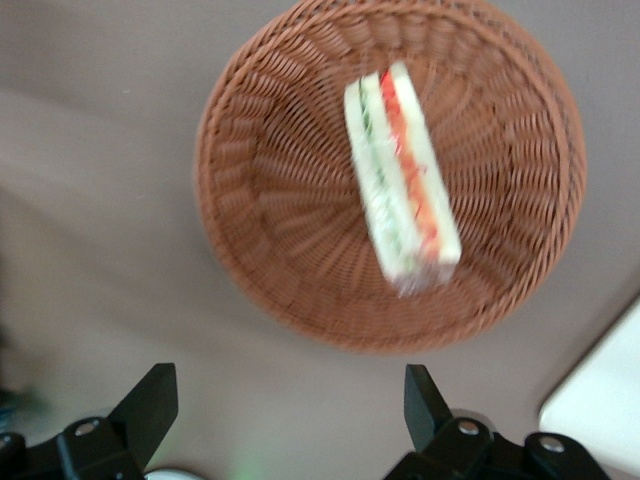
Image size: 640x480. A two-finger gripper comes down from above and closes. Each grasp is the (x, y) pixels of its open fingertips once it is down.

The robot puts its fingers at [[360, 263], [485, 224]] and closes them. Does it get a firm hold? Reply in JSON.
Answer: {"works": true}

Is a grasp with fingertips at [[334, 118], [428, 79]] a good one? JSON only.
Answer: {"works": false, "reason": "off_balance"}

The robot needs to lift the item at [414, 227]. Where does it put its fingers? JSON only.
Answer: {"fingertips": [[361, 247], [469, 219]]}

